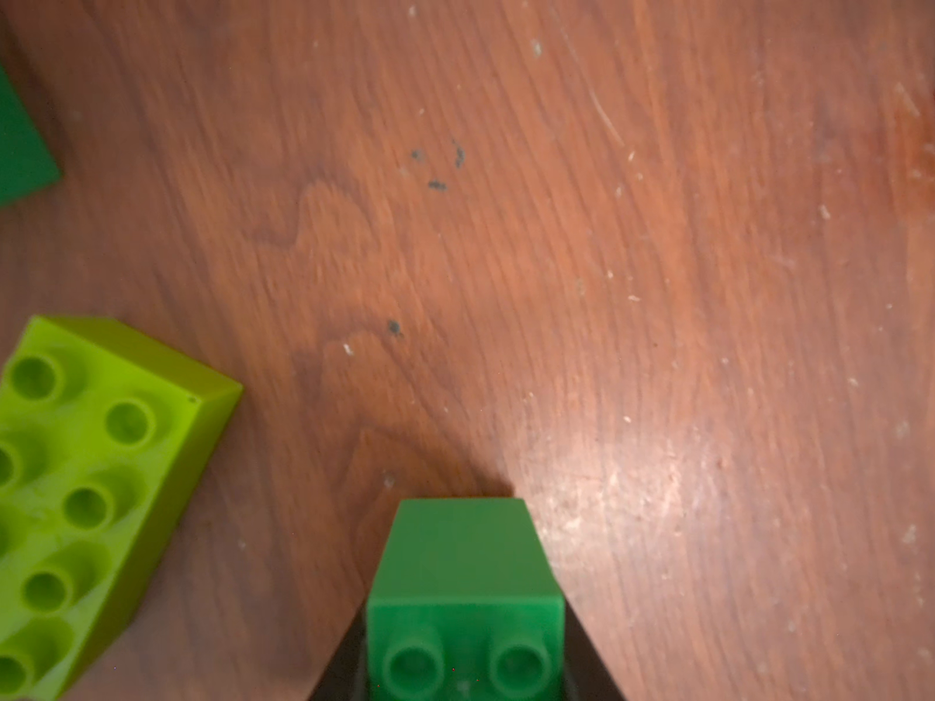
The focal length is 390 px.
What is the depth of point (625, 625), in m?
0.112
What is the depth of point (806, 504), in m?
0.116
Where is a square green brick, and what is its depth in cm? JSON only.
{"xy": [466, 602], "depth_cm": 6.5}
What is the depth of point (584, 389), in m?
0.105
